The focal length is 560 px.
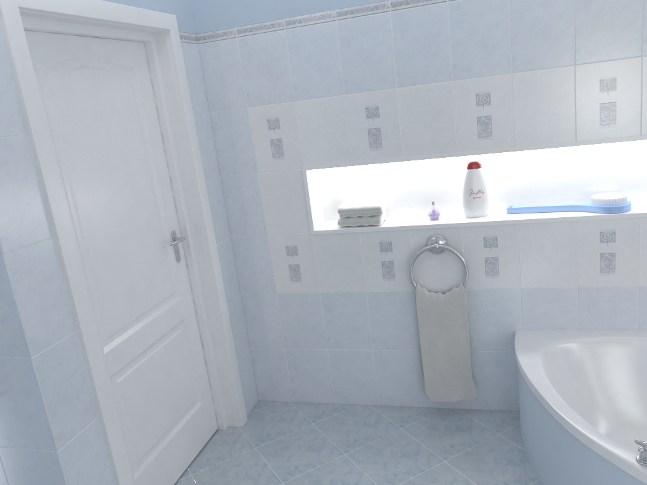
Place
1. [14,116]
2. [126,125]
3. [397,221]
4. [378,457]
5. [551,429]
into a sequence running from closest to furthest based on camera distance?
[14,116], [551,429], [126,125], [378,457], [397,221]

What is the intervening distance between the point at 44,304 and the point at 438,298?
5.74 feet

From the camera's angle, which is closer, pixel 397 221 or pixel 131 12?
pixel 131 12

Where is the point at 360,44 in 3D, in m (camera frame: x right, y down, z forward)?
(0.17, -0.92, 2.59)

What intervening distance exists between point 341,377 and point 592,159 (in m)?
1.69

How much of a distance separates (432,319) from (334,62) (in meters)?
1.33

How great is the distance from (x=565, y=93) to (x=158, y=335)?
2.09 m

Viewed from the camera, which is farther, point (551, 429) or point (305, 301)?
point (305, 301)

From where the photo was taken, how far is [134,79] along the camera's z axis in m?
2.49

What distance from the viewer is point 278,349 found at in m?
3.16

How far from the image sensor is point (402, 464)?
2575mm

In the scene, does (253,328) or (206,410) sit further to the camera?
(253,328)

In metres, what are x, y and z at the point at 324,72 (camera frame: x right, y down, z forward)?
(0.00, -0.81, 2.67)

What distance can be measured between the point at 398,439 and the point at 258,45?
205cm

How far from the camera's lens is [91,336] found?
6.44 feet

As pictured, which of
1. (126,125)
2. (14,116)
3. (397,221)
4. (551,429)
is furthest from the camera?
(397,221)

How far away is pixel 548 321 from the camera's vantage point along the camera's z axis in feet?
8.86

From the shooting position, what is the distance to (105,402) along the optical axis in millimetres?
2016

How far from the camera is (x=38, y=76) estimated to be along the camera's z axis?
1966mm

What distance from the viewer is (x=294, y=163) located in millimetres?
2837

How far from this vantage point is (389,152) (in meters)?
2.69

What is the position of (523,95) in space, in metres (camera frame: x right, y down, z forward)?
(0.88, -0.64, 2.46)

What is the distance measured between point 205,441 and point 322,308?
917 millimetres
